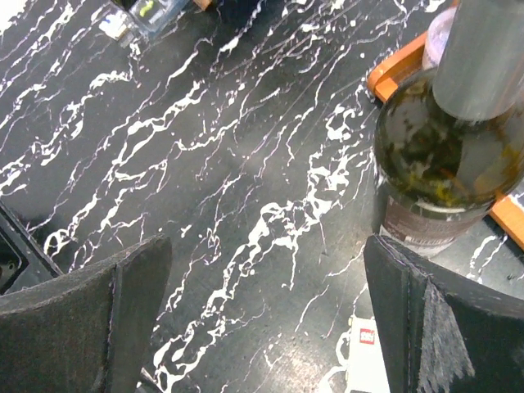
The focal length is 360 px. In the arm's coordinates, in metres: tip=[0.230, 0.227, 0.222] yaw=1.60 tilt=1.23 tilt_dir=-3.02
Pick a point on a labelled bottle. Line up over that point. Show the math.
Labelled bottle: at (456, 127)
Spot straight below the gripper: (329, 289)
Error right in the picture ≈ 0.080 m
Error up in the picture ≈ 0.044 m
Picture right, in the arm's axes = (cos(yaw), sin(yaw)) = (cos(1.60), sin(1.60)) = (-0.029, 1.000)
Picture up, in the arm's axes = (-sin(yaw), cos(yaw)) = (-1.000, -0.029)
Move = error right * picture right + error up * picture up = 0.080 * (-0.029, 1.000) + 0.044 * (-1.000, -0.029) = (-0.046, 0.079) m
Goal = tip + move = (0.230, 0.227) + (-0.046, 0.079) = (0.184, 0.306) m
Length of the move = sqrt((-0.046)^2 + 0.079^2) = 0.091 m
Already lined up (within 0.02 m)? 0.091 >= 0.02, so no
